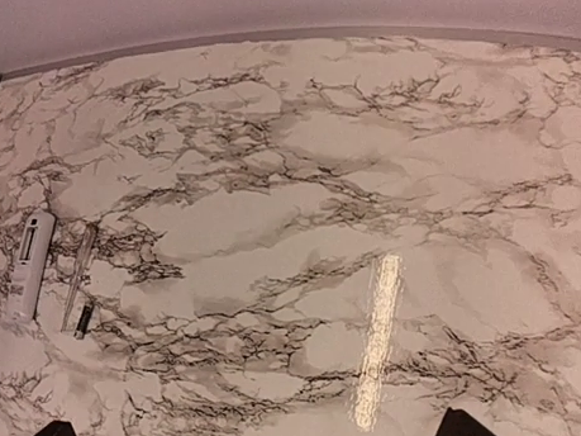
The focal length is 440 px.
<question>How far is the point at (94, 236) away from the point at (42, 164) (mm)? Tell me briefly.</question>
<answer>Close to 181 mm.</answer>
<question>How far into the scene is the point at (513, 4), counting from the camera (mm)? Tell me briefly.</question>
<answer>435 mm, roughly.</answer>
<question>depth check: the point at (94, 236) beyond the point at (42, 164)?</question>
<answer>no</answer>
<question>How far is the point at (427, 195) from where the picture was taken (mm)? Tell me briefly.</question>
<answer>Maybe 404 mm.</answer>
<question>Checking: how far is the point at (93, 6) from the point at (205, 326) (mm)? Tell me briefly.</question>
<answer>499 mm or so.</answer>
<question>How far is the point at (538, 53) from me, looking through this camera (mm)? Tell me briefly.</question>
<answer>438 mm from the camera.</answer>
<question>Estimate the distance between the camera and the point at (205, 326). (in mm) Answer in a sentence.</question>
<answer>It's roughly 403 mm from the lens.</answer>
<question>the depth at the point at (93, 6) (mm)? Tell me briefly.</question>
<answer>559 mm, roughly.</answer>
